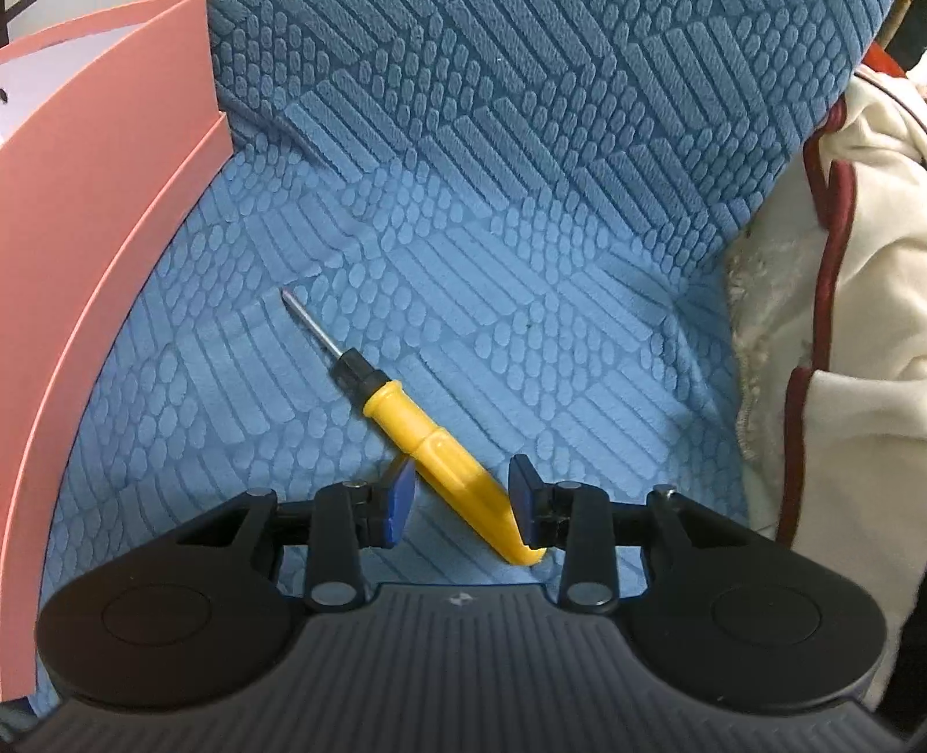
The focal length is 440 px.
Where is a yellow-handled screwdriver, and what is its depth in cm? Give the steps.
Position in the image: (468, 487)
Opposite edges: (393, 440), (423, 411)
Size in pixels = √((423 − 393)² + (440 − 411)²) = 42 px
Physical size ≈ 1.7 cm
Distance from the camera = focal length × physical size ÷ size in pixels = 440 × 1.7 ÷ 42 = 17.8 cm
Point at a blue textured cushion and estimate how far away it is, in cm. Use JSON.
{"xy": [503, 197], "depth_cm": 25.9}
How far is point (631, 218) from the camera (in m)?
0.260
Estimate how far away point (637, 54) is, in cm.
17.3
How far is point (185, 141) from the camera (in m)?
0.185
